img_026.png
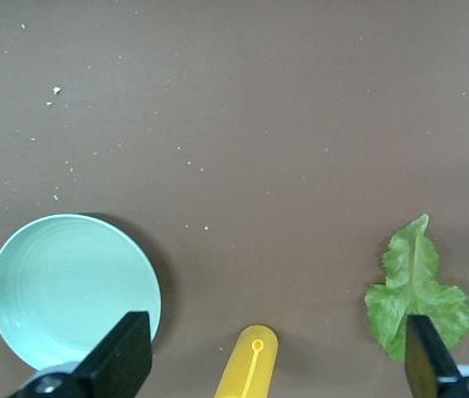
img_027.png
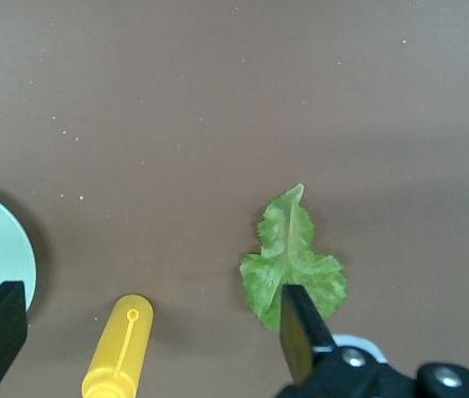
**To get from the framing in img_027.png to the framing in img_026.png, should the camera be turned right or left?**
left

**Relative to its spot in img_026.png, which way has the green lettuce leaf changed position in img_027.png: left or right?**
left

